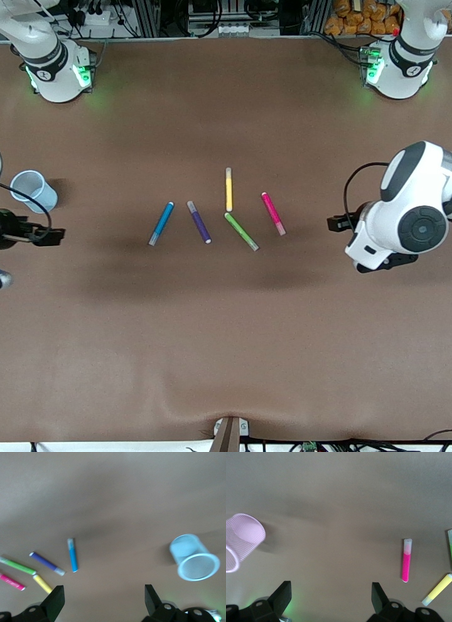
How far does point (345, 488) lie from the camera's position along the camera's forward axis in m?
0.251

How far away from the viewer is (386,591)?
40.1 centimetres

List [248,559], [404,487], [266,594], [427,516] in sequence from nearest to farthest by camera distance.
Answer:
[404,487] → [427,516] → [248,559] → [266,594]

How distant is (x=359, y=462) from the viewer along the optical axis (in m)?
0.226

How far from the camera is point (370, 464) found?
0.226m

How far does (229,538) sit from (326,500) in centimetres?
19.3

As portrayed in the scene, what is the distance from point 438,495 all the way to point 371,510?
118 millimetres

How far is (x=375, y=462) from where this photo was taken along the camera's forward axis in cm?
22.4

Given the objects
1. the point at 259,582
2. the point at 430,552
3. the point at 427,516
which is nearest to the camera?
the point at 427,516

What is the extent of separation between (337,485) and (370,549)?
16.1 centimetres

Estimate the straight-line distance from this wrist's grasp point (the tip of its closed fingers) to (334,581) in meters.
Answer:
0.247

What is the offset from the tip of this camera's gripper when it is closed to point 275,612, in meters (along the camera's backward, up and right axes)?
(0.049, 0.000, -0.045)

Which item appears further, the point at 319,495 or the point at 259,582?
the point at 259,582

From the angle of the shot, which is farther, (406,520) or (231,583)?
(231,583)

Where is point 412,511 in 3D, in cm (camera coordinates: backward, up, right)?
(-26.2, 5.2, 14.0)

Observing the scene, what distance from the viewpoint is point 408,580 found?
0.367 metres

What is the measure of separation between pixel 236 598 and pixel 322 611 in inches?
13.22

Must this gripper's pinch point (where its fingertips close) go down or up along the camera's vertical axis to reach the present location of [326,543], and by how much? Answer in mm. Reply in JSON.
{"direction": "up", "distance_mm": 49}

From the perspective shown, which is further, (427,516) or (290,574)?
(290,574)

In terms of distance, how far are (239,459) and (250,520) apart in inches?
4.71

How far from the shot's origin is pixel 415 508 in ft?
0.845

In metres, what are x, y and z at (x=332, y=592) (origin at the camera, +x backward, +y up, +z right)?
(-0.433, -0.172, -0.025)

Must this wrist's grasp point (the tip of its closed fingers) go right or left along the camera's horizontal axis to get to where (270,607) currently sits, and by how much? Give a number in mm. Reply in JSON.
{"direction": "left", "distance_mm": 45}

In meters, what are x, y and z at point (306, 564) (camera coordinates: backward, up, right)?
(-0.374, -0.070, -0.092)

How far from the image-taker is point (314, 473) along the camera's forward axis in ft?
0.800

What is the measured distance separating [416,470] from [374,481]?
6.9cm

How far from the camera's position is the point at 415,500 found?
0.821 feet
